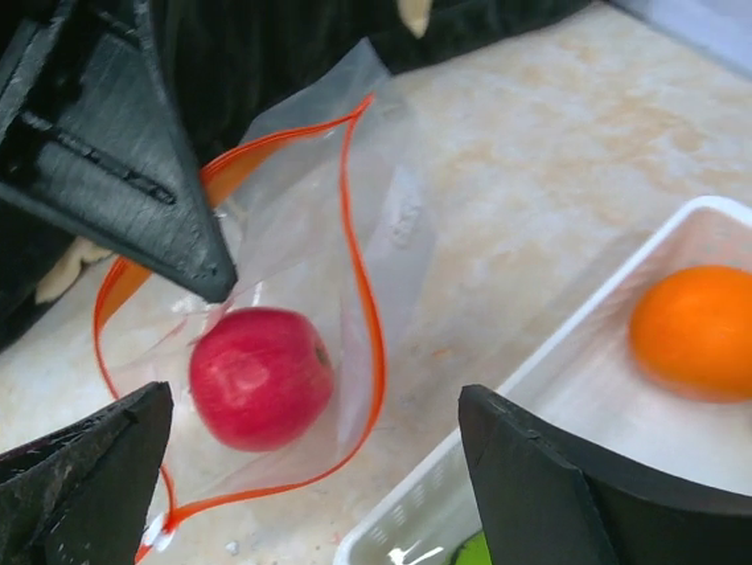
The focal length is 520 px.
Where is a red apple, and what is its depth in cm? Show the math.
Location: (259, 369)
Endpoints: (197, 408), (324, 345)
Apparent span = √((324 − 197)² + (408 − 345)²) = 142 px
Actual span ≈ 7.5 cm
Depth = focal length × actual span ÷ apparent span = 520 × 7.5 ÷ 142 = 27.5 cm
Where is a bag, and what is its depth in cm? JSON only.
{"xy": [338, 245], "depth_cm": 41.2}
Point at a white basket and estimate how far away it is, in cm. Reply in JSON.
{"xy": [580, 384], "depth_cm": 33.5}
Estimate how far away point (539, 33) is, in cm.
48.4
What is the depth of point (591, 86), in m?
0.45
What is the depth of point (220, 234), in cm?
17.5
